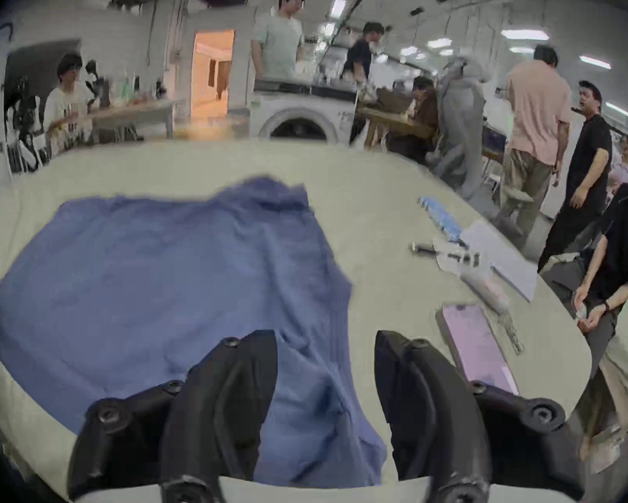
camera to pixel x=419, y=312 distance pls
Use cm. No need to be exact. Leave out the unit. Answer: 27
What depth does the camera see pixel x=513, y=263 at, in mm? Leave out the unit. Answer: 374
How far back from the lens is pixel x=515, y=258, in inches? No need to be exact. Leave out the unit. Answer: 15
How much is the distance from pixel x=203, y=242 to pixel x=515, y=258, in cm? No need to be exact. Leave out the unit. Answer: 66
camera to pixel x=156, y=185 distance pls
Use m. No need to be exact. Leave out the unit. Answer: 0.44
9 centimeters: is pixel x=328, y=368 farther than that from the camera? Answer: yes
